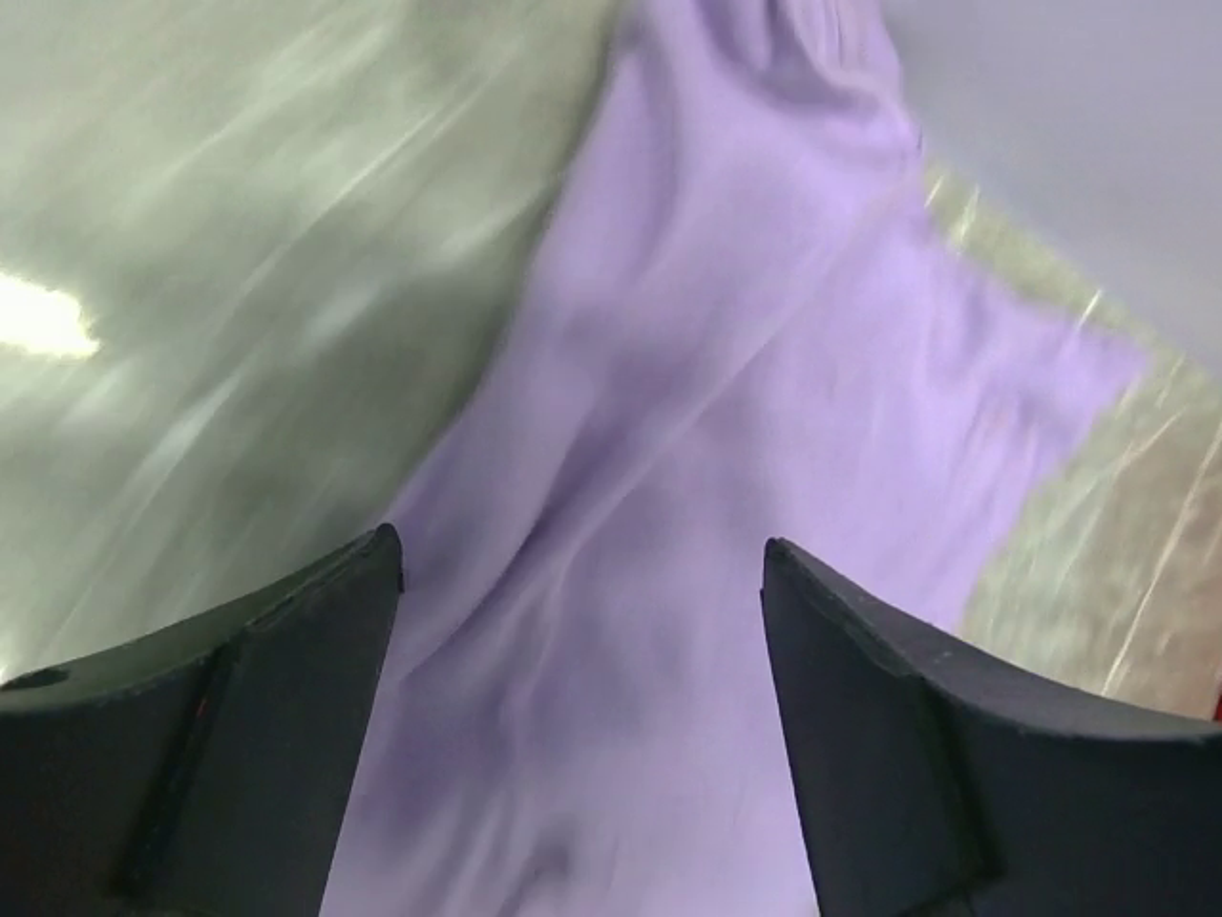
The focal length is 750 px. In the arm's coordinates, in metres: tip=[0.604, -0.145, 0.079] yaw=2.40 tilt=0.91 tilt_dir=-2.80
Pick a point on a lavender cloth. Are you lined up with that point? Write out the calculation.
Lavender cloth: at (753, 352)
Spot straight below the gripper: (483, 513)
Error right in the image ≈ 0.085 m
Error up in the image ≈ 0.043 m
Image right, in the arm's axes = (cos(yaw), sin(yaw)) = (cos(2.40), sin(2.40)) = (-0.737, 0.675)
Image up, in the arm's axes = (-sin(yaw), cos(yaw)) = (-0.675, -0.737)
Move = error right · image right + error up · image up = 0.085 · (-0.737, 0.675) + 0.043 · (-0.675, -0.737) = (-0.092, 0.026) m
New position = tip + move = (0.604, -0.145) + (-0.092, 0.026) = (0.512, -0.119) m
Distance to move = √((-0.092)² + 0.026²) = 0.096 m
Lined up (within 0.02 m)? 0.096 ≥ 0.02, so no
